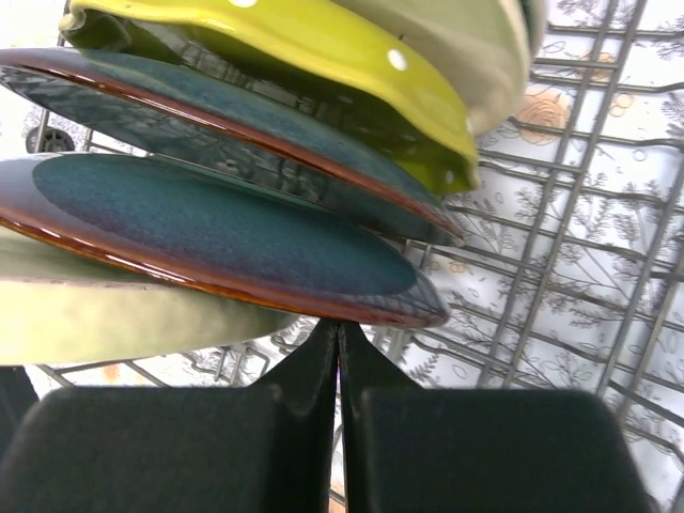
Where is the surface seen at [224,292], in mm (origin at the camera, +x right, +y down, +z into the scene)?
(-30, 8, 106)

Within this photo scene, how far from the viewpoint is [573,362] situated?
237mm

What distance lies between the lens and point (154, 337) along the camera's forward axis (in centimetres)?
9.9

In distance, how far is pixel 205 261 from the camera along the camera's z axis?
0.11m

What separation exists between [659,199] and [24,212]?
276 millimetres

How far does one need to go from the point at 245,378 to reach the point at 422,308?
0.781ft

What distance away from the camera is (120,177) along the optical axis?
12.6 cm

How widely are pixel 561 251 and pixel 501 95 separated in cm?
10.5

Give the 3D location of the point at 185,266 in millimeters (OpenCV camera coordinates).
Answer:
(-39, 1, 104)

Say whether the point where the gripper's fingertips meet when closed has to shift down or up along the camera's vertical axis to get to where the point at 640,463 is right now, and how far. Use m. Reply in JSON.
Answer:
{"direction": "down", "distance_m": 0.089}

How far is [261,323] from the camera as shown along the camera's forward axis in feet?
0.41

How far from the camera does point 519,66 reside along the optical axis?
0.520 ft

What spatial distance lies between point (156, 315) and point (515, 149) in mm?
230

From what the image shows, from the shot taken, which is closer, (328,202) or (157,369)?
(328,202)

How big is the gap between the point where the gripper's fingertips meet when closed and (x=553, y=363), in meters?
0.16

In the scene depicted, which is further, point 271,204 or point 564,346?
point 564,346

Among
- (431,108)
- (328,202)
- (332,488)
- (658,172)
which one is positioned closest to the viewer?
(332,488)

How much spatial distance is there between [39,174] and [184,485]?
12.9 centimetres

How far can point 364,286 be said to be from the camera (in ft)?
0.42

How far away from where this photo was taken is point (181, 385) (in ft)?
1.26

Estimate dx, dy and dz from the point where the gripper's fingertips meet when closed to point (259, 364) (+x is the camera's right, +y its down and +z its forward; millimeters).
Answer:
(-64, 63, 181)

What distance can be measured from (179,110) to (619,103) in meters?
0.24

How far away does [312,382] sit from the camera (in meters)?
0.08

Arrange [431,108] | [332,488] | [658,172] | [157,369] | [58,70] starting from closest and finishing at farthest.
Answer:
[332,488], [58,70], [431,108], [658,172], [157,369]

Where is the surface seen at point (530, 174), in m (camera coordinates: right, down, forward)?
(0.111, -0.051, 0.247)

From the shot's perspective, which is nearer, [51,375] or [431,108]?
[431,108]

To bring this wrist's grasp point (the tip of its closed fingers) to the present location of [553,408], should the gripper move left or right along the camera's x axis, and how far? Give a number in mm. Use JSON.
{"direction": "right", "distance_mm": 18}
